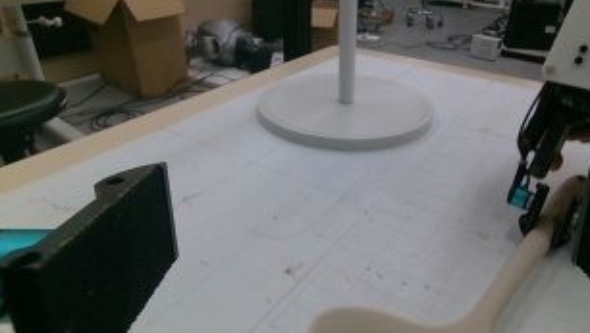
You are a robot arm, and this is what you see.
Q1. Is the spot at pixel (481, 326) farther from the camera than the spot at pixel (216, 206), or is it the other way around?
A1. the spot at pixel (216, 206)

Q2. distance the spot at pixel (455, 79) and the spot at pixel (506, 89)
(Unit: millimetres) No need to be exact.
A2. 73 millimeters

Q3. Which of the spot at pixel (552, 291) and the spot at pixel (457, 37) is at the front, depth-wise?
A3. the spot at pixel (552, 291)

Q4. Between the spot at pixel (282, 128) and the spot at pixel (506, 89), what's closest to the camera?
A4. the spot at pixel (282, 128)

Q5. Depth to the spot at pixel (455, 79), please. (Unit: millimetres) No need to be exact.
A5. 612 millimeters

Q6. The spot at pixel (457, 37) to the spot at pixel (282, 128), how far in millimetres? No need to be exact.
A6. 3241 millimeters

